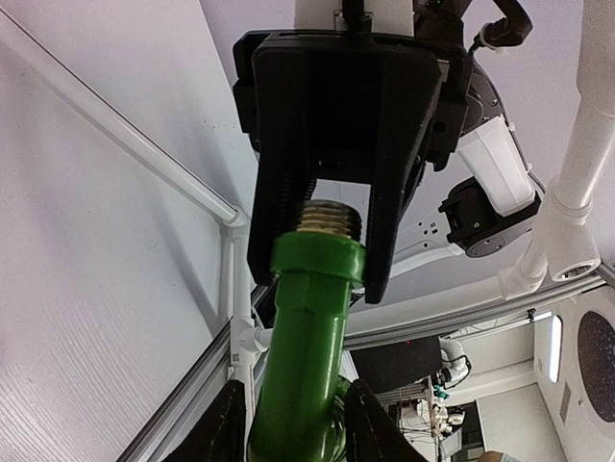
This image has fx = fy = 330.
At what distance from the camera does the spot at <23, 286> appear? approx. 19.8 centimeters
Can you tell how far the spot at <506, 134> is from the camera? approx. 23.1 centimeters
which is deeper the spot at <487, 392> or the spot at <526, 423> the spot at <487, 392>
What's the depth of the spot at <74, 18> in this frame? approx. 28.5 centimeters
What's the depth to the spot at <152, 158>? approx. 37.2 centimeters
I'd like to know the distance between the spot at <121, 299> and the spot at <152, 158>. approx. 17.6 centimeters
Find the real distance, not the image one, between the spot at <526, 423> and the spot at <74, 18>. approx. 598.4 centimeters
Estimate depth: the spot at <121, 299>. approx. 29.4 centimeters
